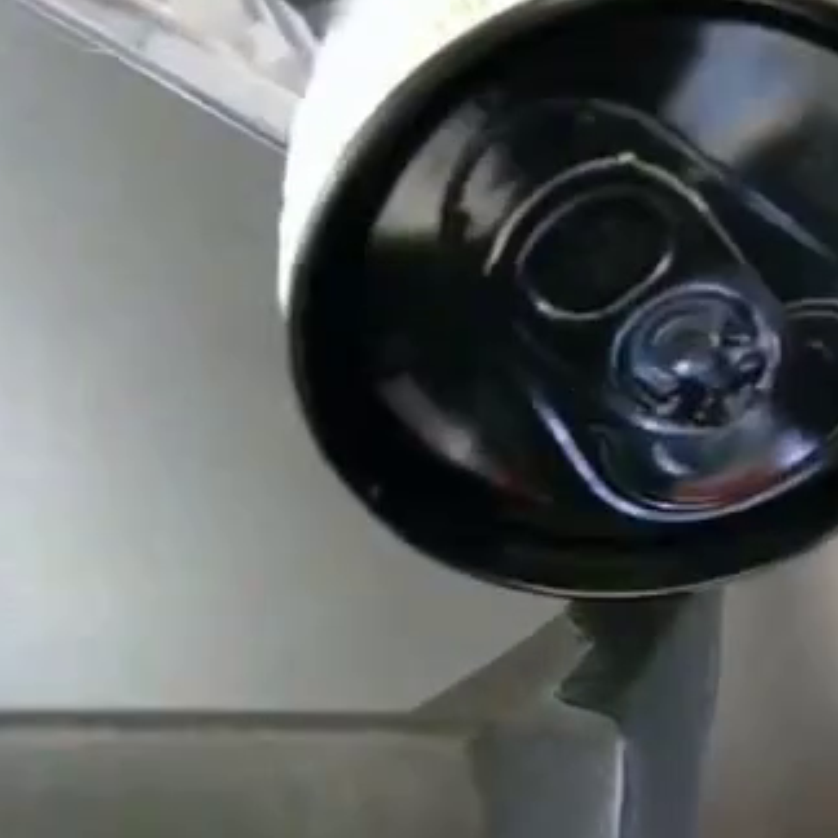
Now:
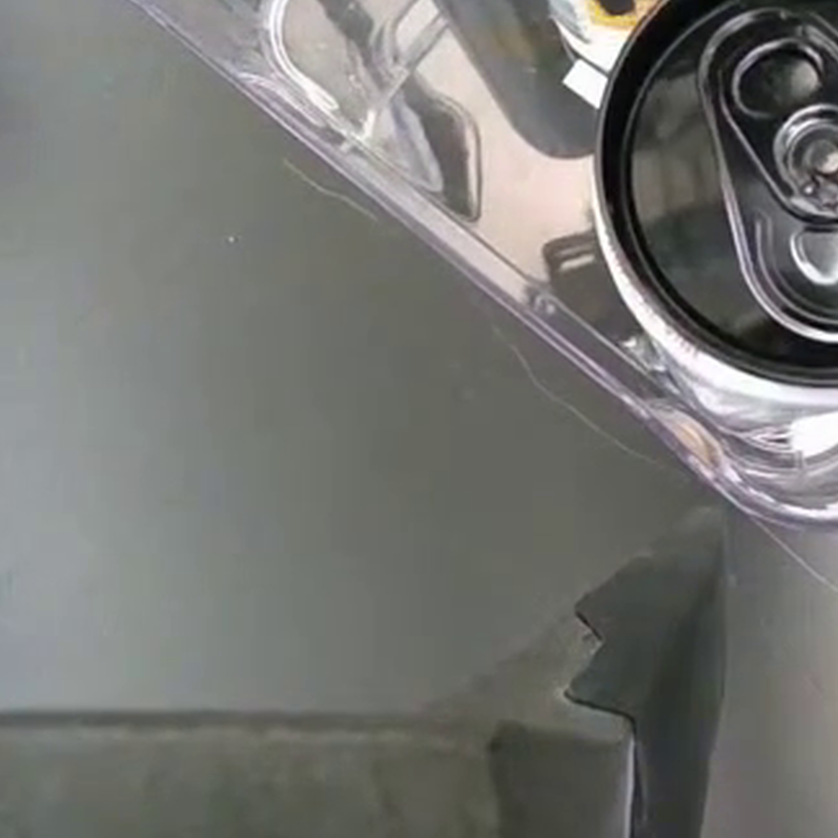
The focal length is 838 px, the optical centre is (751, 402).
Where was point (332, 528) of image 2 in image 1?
[192, 437]
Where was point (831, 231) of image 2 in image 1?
moved
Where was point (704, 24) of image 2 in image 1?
moved
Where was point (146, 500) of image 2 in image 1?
out of view
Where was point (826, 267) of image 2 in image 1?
moved
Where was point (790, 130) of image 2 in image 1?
moved
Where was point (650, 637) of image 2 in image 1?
on the gripper
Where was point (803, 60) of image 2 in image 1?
moved
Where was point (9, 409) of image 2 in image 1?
out of view
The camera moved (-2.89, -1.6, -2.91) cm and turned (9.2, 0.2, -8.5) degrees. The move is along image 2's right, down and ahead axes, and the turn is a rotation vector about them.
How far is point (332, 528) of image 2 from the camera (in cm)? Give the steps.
Match in image 1: (192, 437)
Lens distortion: small
Corrected for the turn = (192, 437) rotated by (-9.2, -0.2, 8.5) degrees = (172, 488)
Disparity in x = 172 - 332 = -160 px
Pixels from centre = 172 - 751 = -579 px
Depth = (focal length * move right - pixels from centre * move ahead) / disparity = (838 * (-2.89) - (-579) * (-2.91)) / (-160) = (-2421.82 - 1684.89) / (-160) = -4106.71 / (-160) = 25.7 cm
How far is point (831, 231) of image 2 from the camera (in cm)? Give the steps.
Match in image 1: it moved, so can't triangulate
Estimated depth: about 9.9 cm
